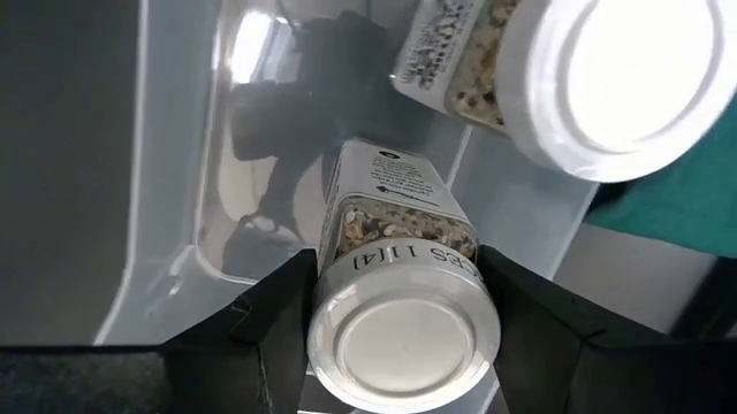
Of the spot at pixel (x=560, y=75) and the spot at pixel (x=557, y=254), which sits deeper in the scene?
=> The spot at pixel (x=557, y=254), I'd say.
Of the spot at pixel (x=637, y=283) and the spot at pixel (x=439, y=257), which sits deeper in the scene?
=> The spot at pixel (x=637, y=283), I'd say.
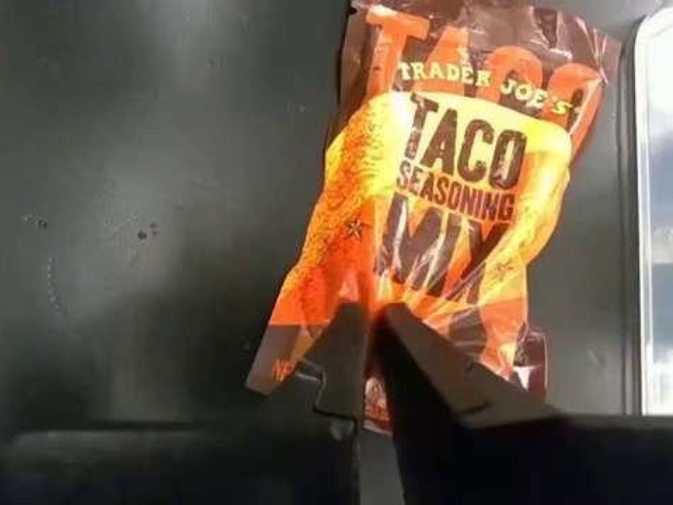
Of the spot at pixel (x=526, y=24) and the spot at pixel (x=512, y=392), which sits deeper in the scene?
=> The spot at pixel (x=526, y=24), I'd say.
